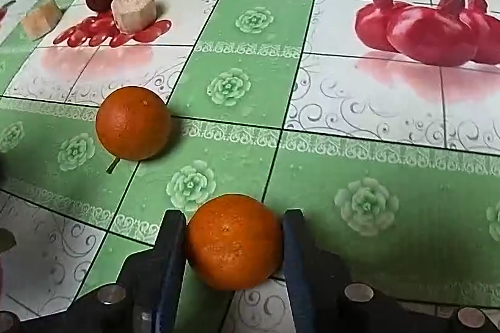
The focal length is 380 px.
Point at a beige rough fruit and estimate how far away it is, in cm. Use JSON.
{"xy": [132, 6], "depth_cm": 21.1}
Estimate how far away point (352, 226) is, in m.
0.12
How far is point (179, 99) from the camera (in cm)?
17.9
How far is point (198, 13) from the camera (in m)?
0.22
